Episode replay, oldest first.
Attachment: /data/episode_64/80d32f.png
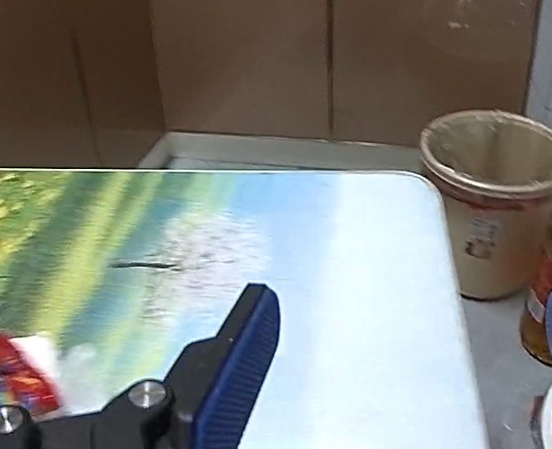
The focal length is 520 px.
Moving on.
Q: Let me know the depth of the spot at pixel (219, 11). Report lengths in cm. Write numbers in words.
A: one hundred ten centimetres
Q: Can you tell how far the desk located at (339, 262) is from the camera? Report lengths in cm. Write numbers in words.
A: thirty-seven centimetres
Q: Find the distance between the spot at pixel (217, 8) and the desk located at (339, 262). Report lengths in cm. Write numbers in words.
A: ninety-one centimetres
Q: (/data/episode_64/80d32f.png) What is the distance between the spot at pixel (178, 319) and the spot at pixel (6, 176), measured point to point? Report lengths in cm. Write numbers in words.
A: thirty-one centimetres
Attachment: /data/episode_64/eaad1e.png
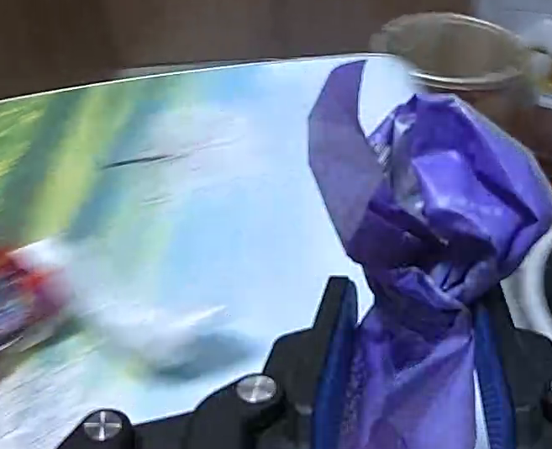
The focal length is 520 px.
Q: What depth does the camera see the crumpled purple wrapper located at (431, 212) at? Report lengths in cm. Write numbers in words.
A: ten centimetres
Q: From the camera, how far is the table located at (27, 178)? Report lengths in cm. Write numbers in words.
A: forty centimetres
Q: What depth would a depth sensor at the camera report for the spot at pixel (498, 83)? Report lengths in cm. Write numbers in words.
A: seventy-three centimetres
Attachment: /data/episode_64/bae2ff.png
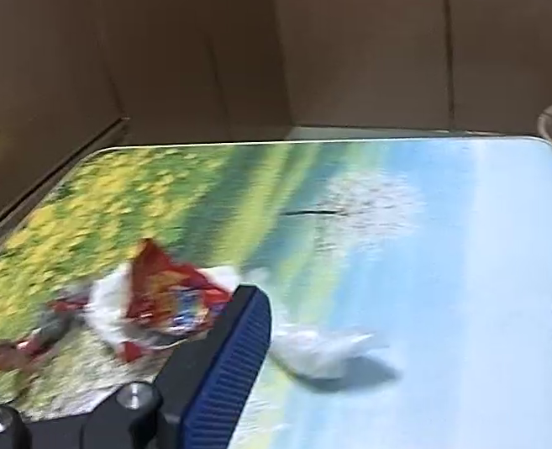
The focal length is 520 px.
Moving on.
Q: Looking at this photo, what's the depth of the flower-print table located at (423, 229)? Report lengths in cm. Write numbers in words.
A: forty-one centimetres
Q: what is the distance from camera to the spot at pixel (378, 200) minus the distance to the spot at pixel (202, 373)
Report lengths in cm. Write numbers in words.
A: thirty-six centimetres
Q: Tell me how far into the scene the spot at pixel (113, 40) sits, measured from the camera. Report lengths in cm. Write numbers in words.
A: eighty centimetres
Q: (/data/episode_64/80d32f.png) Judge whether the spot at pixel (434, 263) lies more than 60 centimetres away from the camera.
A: no
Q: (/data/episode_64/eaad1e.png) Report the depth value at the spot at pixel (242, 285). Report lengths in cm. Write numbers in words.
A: thirty centimetres
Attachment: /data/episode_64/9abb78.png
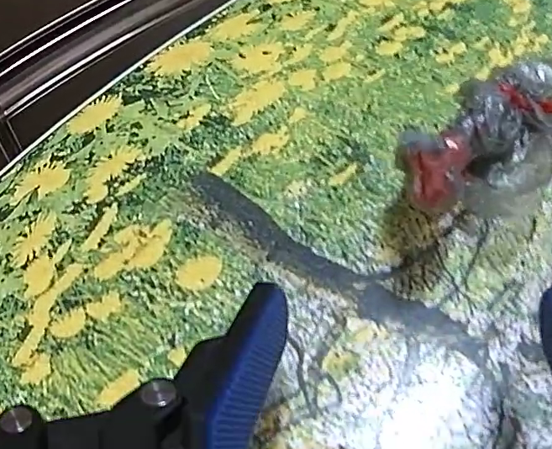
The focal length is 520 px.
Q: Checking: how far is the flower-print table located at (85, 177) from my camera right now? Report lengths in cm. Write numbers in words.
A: twenty-one centimetres
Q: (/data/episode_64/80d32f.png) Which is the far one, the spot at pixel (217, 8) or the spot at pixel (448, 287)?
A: the spot at pixel (217, 8)
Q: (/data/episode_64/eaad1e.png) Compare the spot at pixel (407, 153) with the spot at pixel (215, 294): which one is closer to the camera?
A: the spot at pixel (407, 153)
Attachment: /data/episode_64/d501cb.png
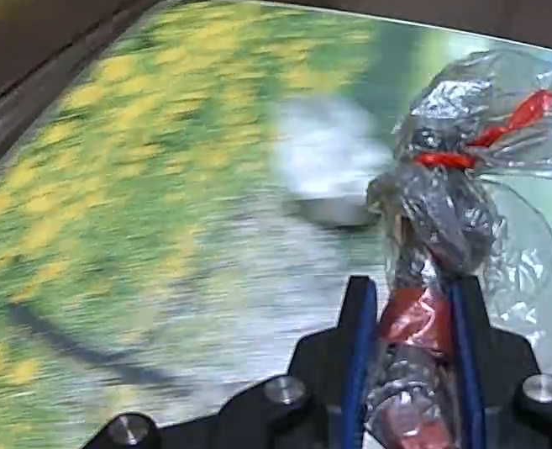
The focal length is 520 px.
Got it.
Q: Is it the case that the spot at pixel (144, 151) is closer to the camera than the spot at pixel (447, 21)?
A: yes
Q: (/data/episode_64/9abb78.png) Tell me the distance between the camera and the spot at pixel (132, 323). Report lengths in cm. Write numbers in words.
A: seventeen centimetres
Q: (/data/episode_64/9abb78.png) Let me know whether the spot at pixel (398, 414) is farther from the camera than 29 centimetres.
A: no
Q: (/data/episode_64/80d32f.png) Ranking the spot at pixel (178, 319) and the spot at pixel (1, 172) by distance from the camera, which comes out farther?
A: the spot at pixel (1, 172)
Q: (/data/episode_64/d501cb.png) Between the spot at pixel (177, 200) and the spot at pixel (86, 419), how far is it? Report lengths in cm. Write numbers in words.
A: fifteen centimetres
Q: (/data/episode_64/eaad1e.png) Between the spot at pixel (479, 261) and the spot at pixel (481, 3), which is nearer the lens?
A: the spot at pixel (479, 261)
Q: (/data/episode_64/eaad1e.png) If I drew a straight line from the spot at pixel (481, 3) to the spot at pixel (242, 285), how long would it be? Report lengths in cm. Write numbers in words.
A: ninety-seven centimetres
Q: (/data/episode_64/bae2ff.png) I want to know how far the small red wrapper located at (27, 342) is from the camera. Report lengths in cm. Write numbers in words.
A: thirty-seven centimetres
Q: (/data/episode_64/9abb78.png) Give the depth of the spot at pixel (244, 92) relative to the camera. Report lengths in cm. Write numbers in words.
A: twenty-four centimetres
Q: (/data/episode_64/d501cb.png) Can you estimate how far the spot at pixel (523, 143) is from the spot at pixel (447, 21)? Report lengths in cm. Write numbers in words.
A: one hundred sixteen centimetres
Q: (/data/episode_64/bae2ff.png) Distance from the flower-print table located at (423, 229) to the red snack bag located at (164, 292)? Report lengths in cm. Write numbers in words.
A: twenty-one centimetres
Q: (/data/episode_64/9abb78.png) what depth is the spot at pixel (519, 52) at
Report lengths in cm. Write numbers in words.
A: twenty-four centimetres
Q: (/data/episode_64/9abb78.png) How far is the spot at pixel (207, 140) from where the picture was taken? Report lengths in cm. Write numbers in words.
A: twenty-two centimetres
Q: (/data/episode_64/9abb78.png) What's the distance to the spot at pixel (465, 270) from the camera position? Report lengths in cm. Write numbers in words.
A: seventeen centimetres
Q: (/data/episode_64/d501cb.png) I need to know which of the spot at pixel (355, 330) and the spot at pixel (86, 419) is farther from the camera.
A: the spot at pixel (86, 419)
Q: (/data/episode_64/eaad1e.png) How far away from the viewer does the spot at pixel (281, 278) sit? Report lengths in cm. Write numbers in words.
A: thirty centimetres
